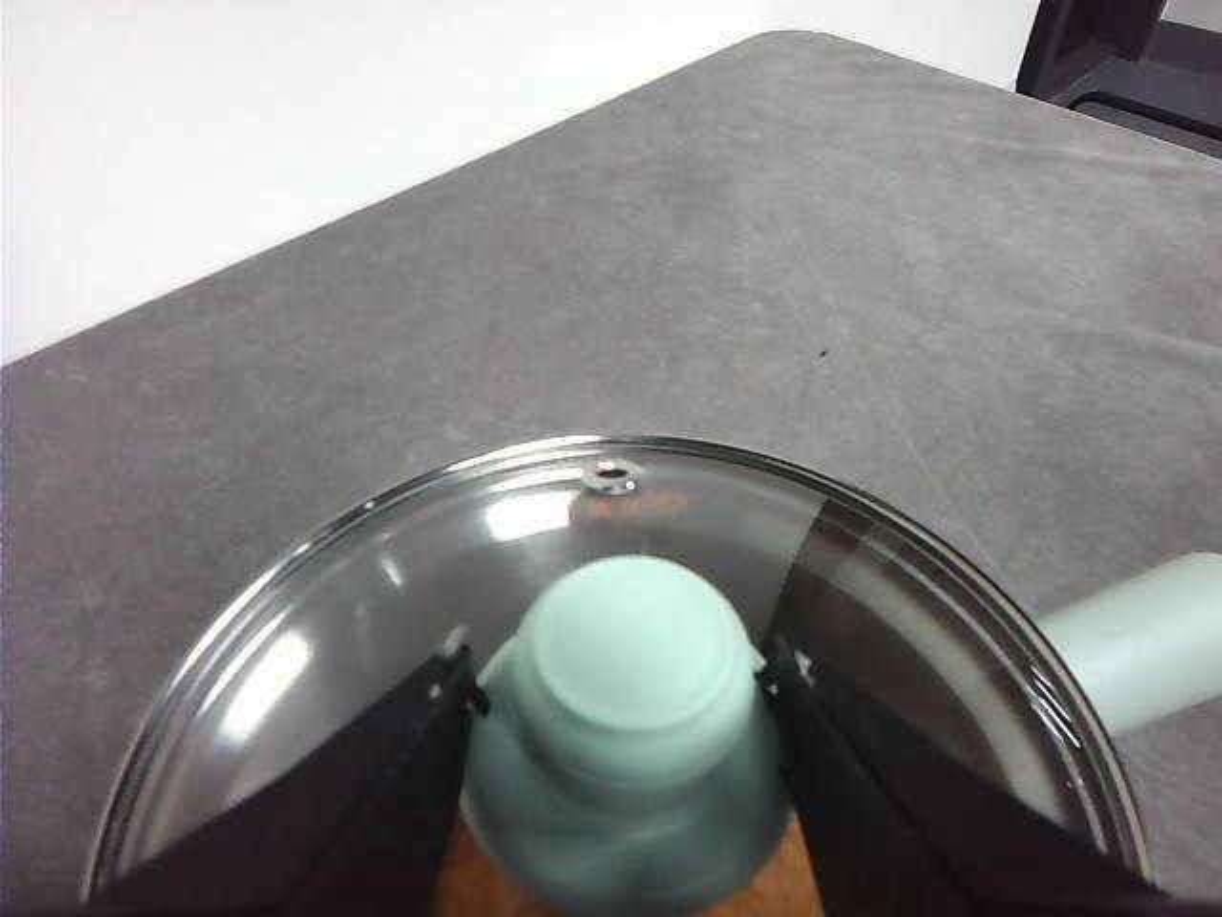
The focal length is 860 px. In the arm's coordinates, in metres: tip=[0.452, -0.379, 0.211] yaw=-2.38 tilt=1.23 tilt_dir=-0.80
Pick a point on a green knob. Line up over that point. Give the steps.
Green knob: at (631, 705)
Where the gripper would land: (632, 668)
Error right in the picture: about 0.000 m
Error up in the picture: about -0.013 m
Picture right, in the arm's axes = (cos(yaw), sin(yaw)) = (cos(-2.38), sin(-2.38)) = (-0.724, -0.690)
Picture up, in the arm's axes = (-sin(yaw), cos(yaw)) = (0.690, -0.724)
Move = error right * picture right + error up * picture up = 0.000 * (-0.724, -0.690) + (-0.013) * (0.690, -0.724) = (-0.009, 0.009) m
Target = tip + move = (0.452, -0.379) + (-0.009, 0.009) = (0.443, -0.370) m
Length of the move = sqrt((-0.009)^2 + 0.009^2) = 0.013 m
Lined up to begin with (within 0.02 m)? 0.013 < 0.02, so yes
